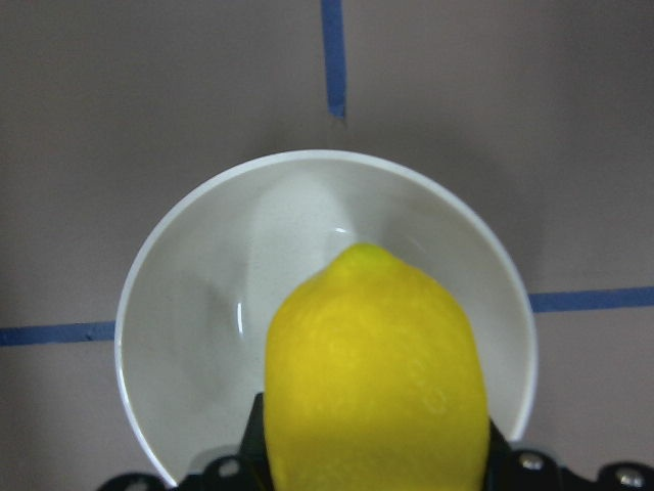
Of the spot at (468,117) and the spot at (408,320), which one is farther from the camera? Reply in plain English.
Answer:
The spot at (468,117) sits farther back.
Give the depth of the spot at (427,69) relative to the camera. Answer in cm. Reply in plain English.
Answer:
22.1 centimetres, roughly.
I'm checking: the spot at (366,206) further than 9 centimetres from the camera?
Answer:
Yes.
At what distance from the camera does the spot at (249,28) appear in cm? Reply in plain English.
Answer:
The camera is 22.2 centimetres from the spot at (249,28).
